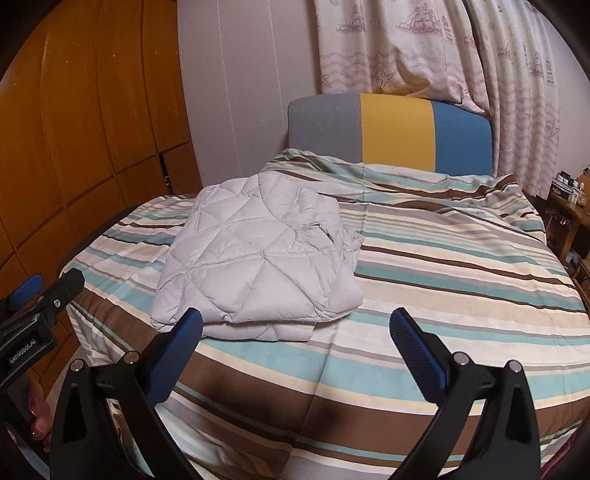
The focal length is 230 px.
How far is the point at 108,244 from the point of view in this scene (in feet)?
1.858

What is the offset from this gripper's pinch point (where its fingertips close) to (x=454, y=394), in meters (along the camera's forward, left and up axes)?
(-0.083, -0.049, -0.010)

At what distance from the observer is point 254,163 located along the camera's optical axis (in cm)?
156.8

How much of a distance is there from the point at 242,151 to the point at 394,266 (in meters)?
1.488

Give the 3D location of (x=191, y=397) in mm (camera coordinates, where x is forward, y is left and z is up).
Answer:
(214, 126, -184)

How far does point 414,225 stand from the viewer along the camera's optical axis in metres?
0.486

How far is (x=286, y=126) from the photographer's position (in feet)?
4.401

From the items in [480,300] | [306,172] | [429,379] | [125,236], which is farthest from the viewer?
[306,172]

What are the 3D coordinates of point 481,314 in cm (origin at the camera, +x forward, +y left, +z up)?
(26.2, -30.1, -10.7)

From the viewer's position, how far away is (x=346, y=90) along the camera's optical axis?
3.439 feet

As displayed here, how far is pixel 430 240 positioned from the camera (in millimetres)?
437

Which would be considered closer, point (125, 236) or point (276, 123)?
point (125, 236)

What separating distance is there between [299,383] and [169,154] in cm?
169.8

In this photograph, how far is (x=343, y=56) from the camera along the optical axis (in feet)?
2.989

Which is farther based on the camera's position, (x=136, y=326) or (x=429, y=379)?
(x=136, y=326)

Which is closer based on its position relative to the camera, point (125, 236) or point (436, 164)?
point (125, 236)

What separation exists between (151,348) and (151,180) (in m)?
1.587

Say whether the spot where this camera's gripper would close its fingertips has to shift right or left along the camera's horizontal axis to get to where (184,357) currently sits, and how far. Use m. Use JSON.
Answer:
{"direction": "left", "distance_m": 0.051}

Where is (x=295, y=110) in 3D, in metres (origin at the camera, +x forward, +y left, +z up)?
(1.025, -0.005, 0.710)

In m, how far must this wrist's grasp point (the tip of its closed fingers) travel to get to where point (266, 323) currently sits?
0.145

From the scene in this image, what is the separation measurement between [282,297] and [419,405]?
0.207m

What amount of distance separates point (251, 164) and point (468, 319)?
1617 mm

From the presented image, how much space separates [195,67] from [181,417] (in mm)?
1967

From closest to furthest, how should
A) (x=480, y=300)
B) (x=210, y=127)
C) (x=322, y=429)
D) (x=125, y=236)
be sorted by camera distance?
(x=322, y=429) → (x=480, y=300) → (x=125, y=236) → (x=210, y=127)

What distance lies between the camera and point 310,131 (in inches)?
40.92

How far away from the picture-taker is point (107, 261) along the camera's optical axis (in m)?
0.486

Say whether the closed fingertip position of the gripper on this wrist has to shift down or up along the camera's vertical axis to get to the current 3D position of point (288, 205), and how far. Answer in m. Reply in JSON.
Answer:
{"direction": "up", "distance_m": 0.105}
